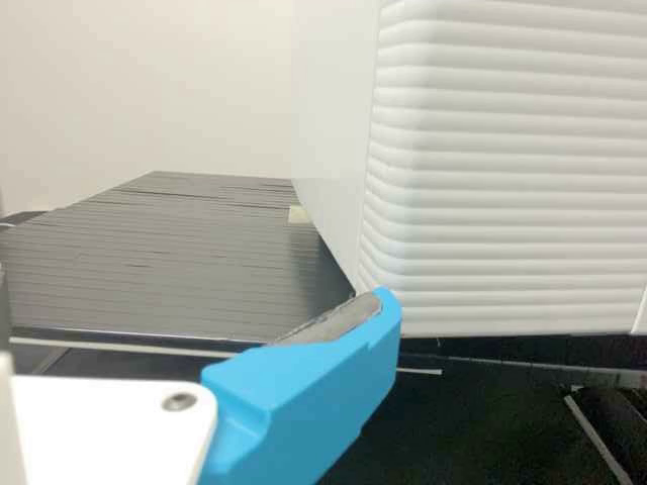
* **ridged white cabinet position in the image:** <505, 172>
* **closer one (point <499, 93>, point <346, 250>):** point <499, 93>
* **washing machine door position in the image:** not in this picture
